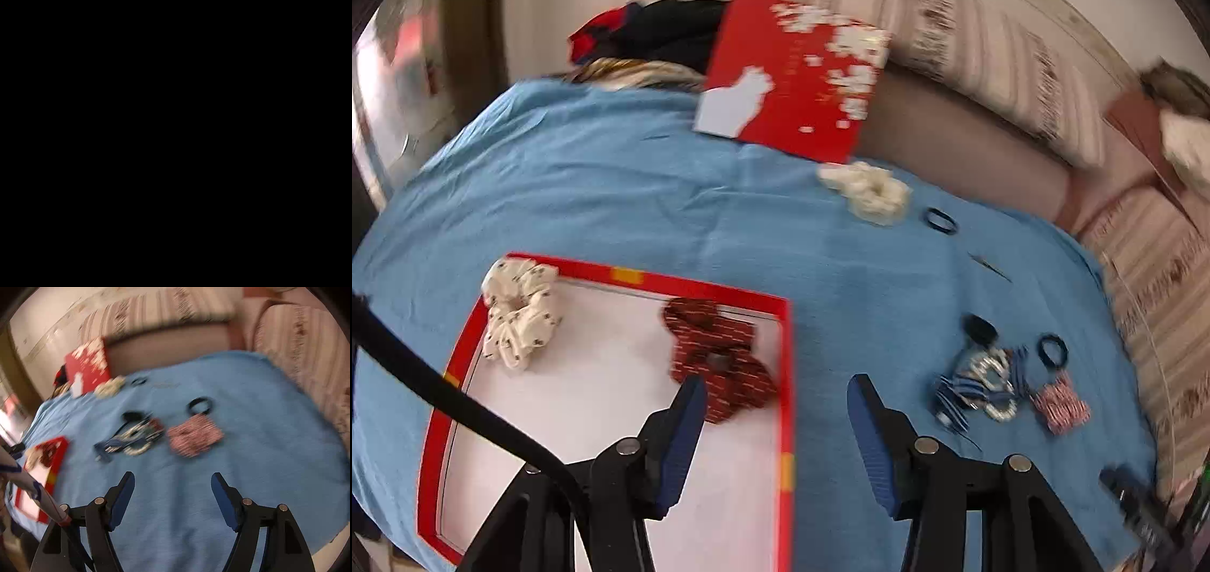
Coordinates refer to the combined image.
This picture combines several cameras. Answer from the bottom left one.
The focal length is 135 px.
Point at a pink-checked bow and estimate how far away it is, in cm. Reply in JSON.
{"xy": [195, 436], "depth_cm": 21.2}
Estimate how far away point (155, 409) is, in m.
0.324
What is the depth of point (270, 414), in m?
0.238
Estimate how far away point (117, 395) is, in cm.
41.3
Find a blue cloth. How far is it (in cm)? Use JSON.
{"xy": [251, 392], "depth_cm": 29.4}
